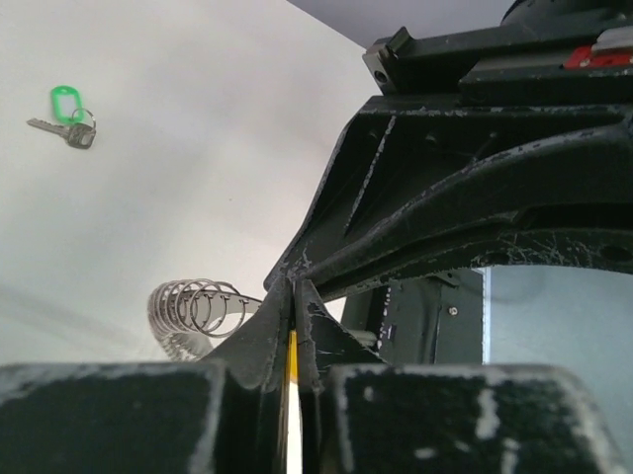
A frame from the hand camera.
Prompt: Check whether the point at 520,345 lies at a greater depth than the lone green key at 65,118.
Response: yes

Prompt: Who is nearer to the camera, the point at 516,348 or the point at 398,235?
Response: The point at 516,348 and the point at 398,235 differ in depth, and the closer of them is the point at 398,235.

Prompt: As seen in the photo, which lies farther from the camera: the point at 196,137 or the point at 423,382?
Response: Given the point at 196,137 and the point at 423,382, the farther one from the lens is the point at 196,137.

